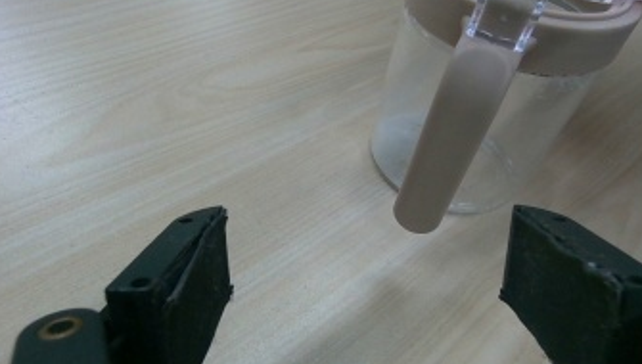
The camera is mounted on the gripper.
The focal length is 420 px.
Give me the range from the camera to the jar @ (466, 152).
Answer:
0.125 meters
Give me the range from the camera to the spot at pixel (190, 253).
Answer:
0.077 meters
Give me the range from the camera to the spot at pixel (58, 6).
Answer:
0.280 meters
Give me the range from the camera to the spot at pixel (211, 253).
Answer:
0.086 meters
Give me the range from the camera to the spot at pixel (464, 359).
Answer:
0.144 meters
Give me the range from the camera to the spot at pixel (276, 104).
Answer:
0.233 meters
